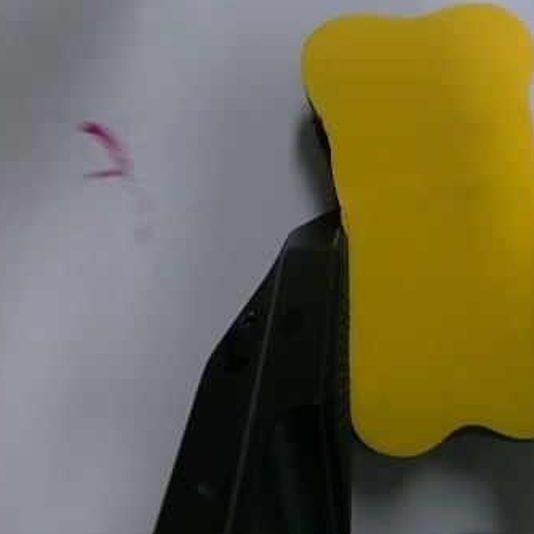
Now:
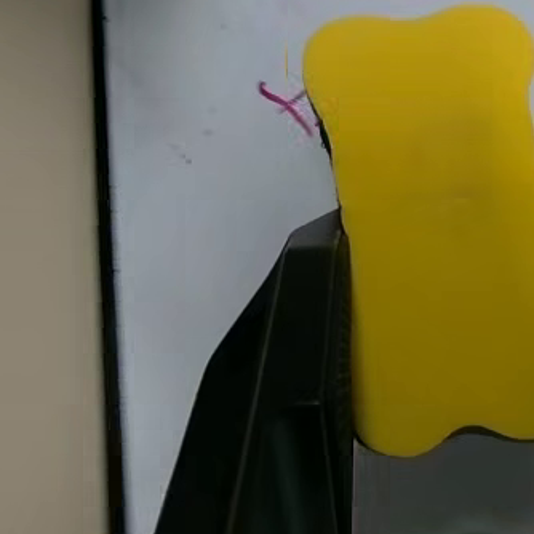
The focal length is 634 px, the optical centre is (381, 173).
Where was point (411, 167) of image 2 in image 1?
moved
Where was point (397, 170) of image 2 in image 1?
moved
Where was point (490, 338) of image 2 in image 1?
moved
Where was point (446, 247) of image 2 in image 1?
moved
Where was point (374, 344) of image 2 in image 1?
moved
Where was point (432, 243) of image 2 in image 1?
moved
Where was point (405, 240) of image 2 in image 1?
moved
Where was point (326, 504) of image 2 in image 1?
on the gripper
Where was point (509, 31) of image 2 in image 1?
moved
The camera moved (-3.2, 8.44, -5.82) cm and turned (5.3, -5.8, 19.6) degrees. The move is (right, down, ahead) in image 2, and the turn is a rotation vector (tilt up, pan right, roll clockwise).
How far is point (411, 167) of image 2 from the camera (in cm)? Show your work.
In image 1: it moved, so can't triangulate
Estimated depth ≈ 8.9 cm
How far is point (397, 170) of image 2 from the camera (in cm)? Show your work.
In image 1: it moved, so can't triangulate
Estimated depth ≈ 8.9 cm
